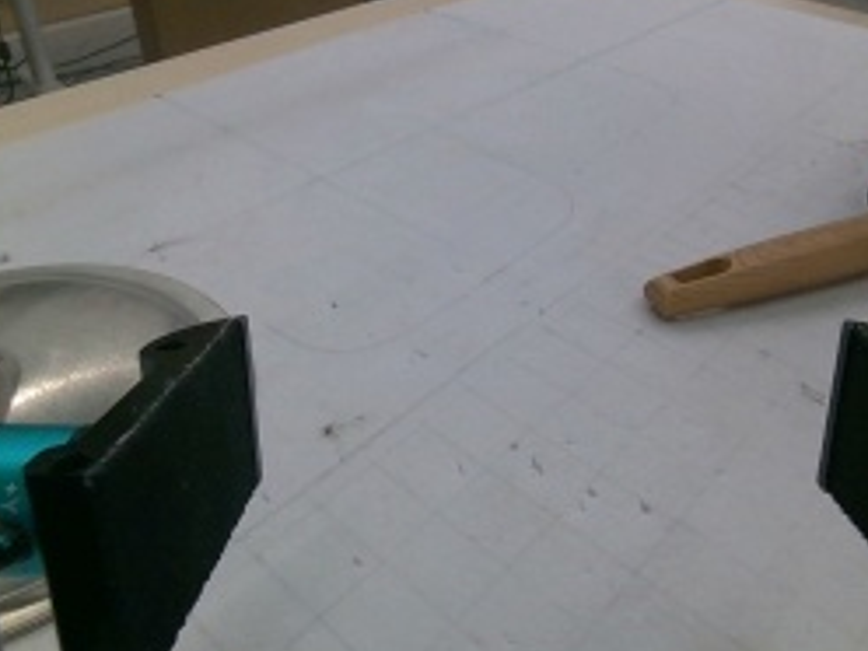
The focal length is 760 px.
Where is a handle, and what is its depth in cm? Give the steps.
Location: (792, 260)
Endpoints: (789, 235), (803, 293)
Size in pixels = √((803 - 789)² + (293 - 235)²) = 60 px
True size ≈ 2.2 cm
Distance from the camera = focal length · true size / size in pixels = 760 · 2.2 / 60 = 27.9 cm
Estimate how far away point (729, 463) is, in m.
0.214
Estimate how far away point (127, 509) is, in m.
0.072
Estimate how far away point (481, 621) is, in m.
0.175
